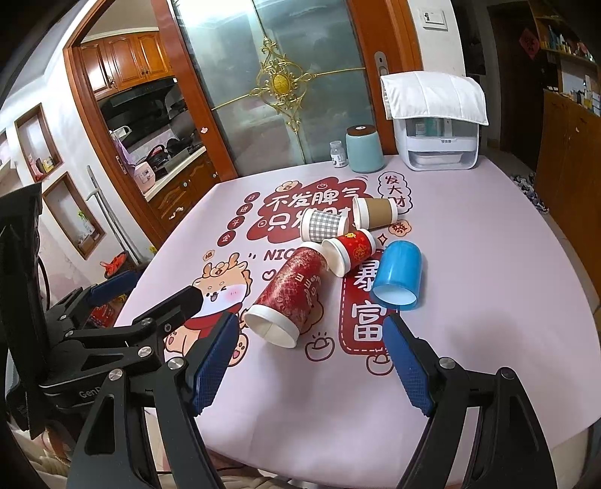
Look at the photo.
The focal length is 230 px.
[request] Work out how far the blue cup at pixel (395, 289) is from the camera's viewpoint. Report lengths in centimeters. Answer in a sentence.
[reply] The blue cup at pixel (395, 289) sits 32.9 cm from the camera.
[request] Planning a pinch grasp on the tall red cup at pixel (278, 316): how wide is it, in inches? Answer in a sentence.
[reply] A grasp on the tall red cup at pixel (278, 316) requires a jaw opening of about 2.8 in.
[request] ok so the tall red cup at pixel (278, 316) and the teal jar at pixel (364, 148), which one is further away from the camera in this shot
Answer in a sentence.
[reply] Between the teal jar at pixel (364, 148) and the tall red cup at pixel (278, 316), the one that lies farther from the camera is the teal jar.
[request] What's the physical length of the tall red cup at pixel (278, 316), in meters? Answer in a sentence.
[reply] From one end to the other, the tall red cup at pixel (278, 316) is roughly 0.171 m.
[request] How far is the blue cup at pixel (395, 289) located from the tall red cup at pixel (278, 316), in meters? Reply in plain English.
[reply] Straight-line distance, the blue cup at pixel (395, 289) to the tall red cup at pixel (278, 316): 0.175 m.
